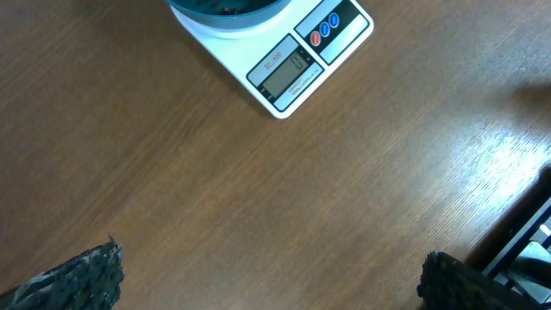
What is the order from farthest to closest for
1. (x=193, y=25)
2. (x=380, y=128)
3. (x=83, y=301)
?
(x=380, y=128)
(x=193, y=25)
(x=83, y=301)

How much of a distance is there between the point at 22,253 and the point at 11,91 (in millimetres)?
181

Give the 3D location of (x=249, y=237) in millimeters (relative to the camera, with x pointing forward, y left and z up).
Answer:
(355, 29, -90)

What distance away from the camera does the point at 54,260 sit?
35.3 centimetres

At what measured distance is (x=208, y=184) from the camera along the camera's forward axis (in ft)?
1.176

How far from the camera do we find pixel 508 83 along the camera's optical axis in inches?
14.47

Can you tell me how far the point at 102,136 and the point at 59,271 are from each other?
1.063ft

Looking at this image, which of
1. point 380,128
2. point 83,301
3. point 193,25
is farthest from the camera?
point 380,128

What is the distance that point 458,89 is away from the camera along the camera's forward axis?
367 millimetres

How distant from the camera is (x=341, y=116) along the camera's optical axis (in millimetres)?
364

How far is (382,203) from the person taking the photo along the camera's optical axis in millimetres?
359

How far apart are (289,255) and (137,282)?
6.63 inches

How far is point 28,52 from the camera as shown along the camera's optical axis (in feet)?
1.205

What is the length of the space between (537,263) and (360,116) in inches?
9.06

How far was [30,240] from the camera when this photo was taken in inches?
13.95

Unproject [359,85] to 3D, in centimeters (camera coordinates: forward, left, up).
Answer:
(36.6, -9.6, 7.9)

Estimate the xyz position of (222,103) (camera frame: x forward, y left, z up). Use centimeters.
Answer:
(36.4, 6.0, 5.8)

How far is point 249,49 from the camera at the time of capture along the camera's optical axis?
1.128ft

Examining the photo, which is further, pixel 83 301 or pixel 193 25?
pixel 193 25

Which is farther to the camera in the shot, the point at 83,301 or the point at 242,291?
the point at 242,291

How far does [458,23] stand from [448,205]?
0.690ft

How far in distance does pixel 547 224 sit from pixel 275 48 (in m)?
0.346
